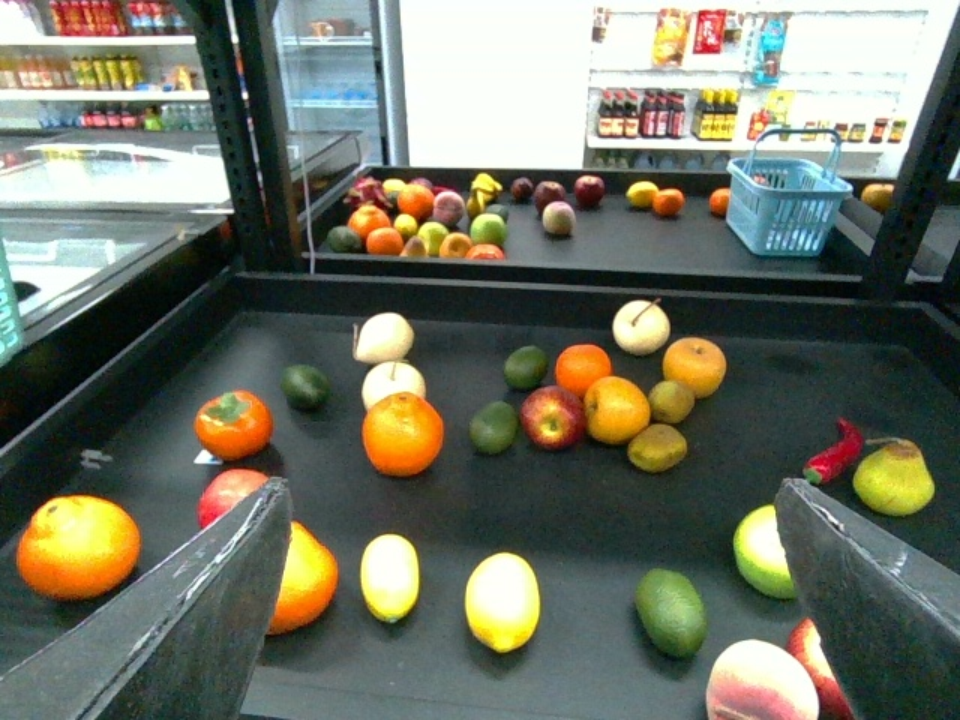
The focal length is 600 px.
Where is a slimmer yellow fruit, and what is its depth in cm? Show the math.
Position in the image: (390, 578)
Edge pixels: (390, 534), (390, 623)
Size in pixels = 623 - 534 = 89 px
Actual size: about 8.0 cm
Distance from the camera = focal length * actual size / size in pixels = 600 * 8.0 / 89 = 53.9 cm
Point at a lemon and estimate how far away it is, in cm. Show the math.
Position in the image: (501, 600)
Edge pixels: (502, 552), (502, 653)
Size in pixels = 653 - 552 = 101 px
Actual size: about 8.5 cm
Distance from the camera = focal length * actual size / size in pixels = 600 * 8.5 / 101 = 50.5 cm
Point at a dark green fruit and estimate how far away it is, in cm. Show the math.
Position in the image: (669, 609)
Edge pixels: (642, 627), (702, 600)
Size in pixels = sqrt((702 - 642)^2 + (627 - 600)^2) = 66 px
Actual size: about 5.8 cm
Distance from the camera = focal length * actual size / size in pixels = 600 * 5.8 / 66 = 52.7 cm
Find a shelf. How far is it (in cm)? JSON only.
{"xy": [587, 518], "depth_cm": 66.4}
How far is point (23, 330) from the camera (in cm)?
72.0
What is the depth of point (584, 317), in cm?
105.7
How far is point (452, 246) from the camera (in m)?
1.31
